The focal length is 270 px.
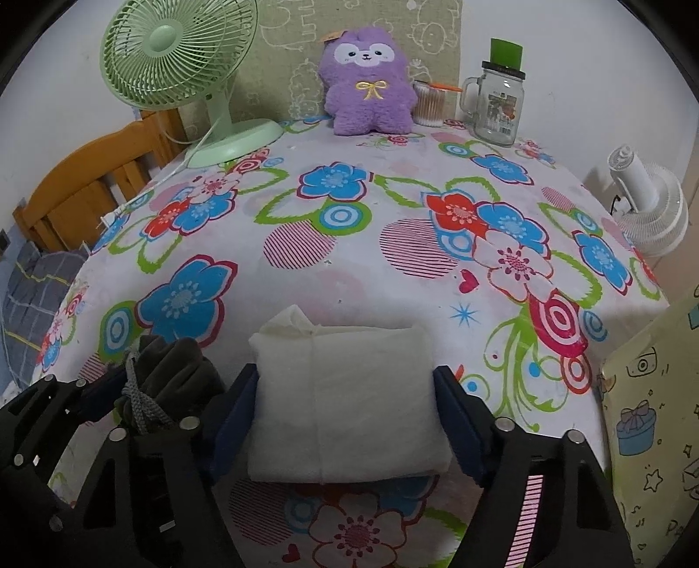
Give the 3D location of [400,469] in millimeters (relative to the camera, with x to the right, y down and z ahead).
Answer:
(20, 65, 88)

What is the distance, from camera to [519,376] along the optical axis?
122mm

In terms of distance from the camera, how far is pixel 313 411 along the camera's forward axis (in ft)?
0.325

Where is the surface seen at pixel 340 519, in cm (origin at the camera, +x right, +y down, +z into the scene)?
(-0.3, 9.5, 8.8)

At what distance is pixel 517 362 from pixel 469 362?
1.21 inches

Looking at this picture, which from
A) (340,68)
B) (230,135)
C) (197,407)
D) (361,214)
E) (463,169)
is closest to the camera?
(197,407)

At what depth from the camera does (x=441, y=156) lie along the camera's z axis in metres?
0.288

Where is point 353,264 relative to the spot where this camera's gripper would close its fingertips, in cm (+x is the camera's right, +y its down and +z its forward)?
(0.3, -5.9, 4.8)

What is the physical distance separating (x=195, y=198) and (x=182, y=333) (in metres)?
0.189

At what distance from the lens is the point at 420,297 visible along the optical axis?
0.158m

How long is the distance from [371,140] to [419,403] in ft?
1.130

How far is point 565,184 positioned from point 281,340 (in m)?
0.417

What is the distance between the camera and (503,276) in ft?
0.540

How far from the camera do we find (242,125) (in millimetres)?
368

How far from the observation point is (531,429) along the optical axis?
0.103m

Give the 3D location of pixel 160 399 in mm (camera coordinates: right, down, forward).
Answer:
(-80, 43, 89)

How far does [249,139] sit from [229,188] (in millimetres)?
128

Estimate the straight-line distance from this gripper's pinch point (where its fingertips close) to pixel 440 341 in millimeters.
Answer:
53

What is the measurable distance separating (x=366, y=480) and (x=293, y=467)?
0.095 ft

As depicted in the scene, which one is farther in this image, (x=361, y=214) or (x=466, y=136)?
(x=466, y=136)

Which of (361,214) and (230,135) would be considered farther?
(230,135)

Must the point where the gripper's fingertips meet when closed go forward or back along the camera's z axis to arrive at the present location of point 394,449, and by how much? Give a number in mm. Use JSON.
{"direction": "back", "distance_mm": 38}

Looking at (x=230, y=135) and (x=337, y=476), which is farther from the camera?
(x=230, y=135)

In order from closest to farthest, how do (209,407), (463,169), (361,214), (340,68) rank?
1. (209,407)
2. (361,214)
3. (463,169)
4. (340,68)

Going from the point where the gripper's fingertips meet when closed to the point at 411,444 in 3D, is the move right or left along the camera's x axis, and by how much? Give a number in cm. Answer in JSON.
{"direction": "right", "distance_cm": 2.4}

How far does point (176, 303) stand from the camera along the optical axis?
0.165m

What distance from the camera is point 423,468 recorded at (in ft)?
0.288
